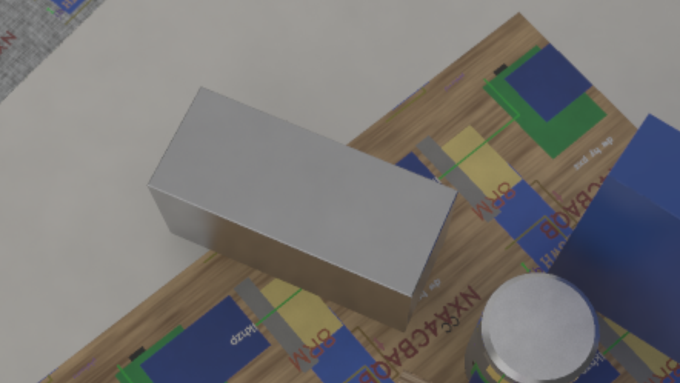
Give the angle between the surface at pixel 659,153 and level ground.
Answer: About 0°.
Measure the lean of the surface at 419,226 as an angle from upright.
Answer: About 90°.
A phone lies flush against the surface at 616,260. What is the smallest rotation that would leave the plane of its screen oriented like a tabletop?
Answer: About 90°.
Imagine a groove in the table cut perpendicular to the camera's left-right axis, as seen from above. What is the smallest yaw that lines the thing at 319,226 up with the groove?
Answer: About 64°.
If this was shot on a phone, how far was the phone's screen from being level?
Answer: About 22°.
